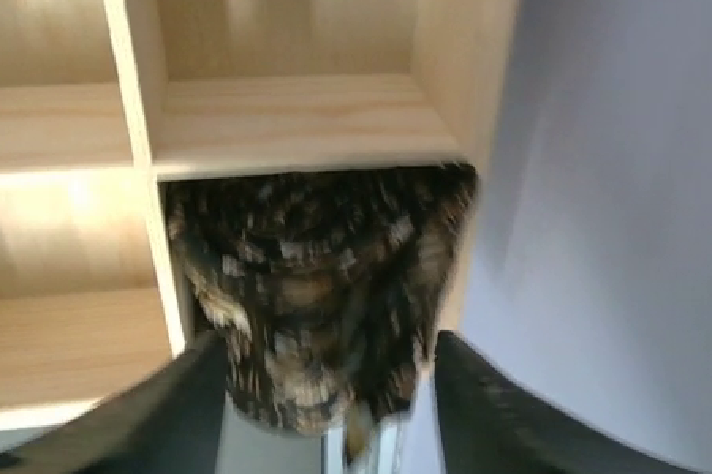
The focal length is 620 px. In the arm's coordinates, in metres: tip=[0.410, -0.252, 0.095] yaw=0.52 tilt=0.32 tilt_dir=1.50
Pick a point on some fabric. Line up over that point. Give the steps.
Fabric: at (320, 270)
Going straight down, the gripper lands at: (330, 340)
Gap right in the picture ~ -0.001 m
Gap up in the picture ~ 0.014 m
Picture right, in the arm's axes = (cos(yaw), sin(yaw)) = (cos(0.52), sin(0.52)) = (0.868, 0.497)
Picture up, in the arm's axes = (-sin(yaw), cos(yaw)) = (-0.497, 0.868)
Move = gap right * picture right + gap up * picture up = -0.001 * (0.868, 0.497) + 0.014 * (-0.497, 0.868) = (-0.008, 0.012) m
Goal = tip + move = (0.410, -0.252) + (-0.008, 0.012) = (0.402, -0.240) m
Distance to move = sqrt((-0.008)**2 + 0.012**2) = 0.014 m
Lined up already (within 0.02 m)? 0.014 < 0.02, so yes
